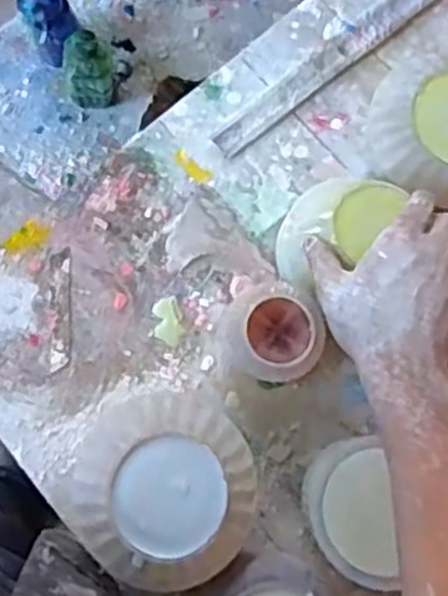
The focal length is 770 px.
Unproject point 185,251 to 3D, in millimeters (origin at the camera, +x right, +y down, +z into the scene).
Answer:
(-34, -42, 674)

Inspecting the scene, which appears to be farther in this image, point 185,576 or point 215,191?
point 215,191

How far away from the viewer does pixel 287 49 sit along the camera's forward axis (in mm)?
709

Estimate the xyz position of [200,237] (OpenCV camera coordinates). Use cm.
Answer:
(-2.2, -5.5, 67.8)

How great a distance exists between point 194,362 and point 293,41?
0.31 m

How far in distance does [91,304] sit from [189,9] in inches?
23.47

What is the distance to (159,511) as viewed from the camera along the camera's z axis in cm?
55.2

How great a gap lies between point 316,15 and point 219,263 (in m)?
0.26

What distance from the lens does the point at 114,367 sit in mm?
663

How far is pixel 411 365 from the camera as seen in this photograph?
0.49m

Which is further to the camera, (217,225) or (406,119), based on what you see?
(217,225)

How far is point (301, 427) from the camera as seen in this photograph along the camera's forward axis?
2.198 ft

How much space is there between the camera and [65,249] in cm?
66.8

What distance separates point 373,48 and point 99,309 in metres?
0.35

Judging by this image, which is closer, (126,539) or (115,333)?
(126,539)

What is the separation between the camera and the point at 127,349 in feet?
2.18

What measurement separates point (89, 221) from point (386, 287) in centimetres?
28.0

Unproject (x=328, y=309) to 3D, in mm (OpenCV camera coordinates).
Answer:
(69, 5, 531)

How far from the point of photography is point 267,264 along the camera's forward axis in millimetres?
683

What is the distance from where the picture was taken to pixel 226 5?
1.08m

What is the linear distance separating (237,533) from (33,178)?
637 mm
